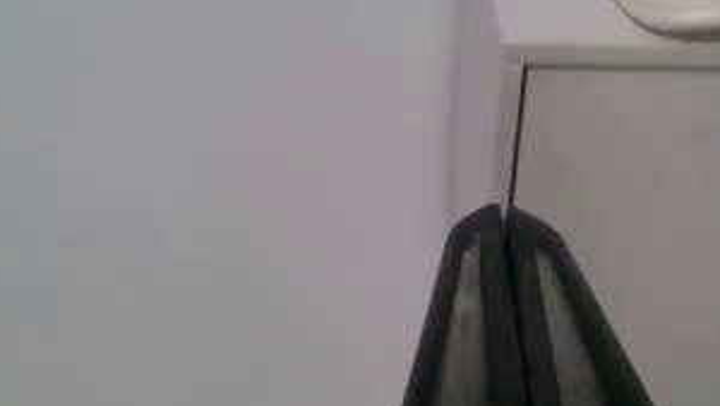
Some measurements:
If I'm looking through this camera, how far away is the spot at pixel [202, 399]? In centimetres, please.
about 77.2 centimetres
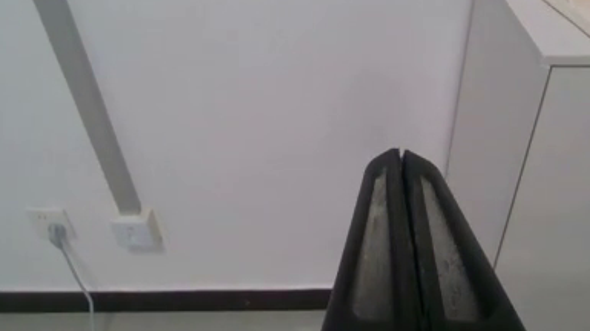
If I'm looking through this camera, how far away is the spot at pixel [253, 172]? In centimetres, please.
about 76.1 centimetres
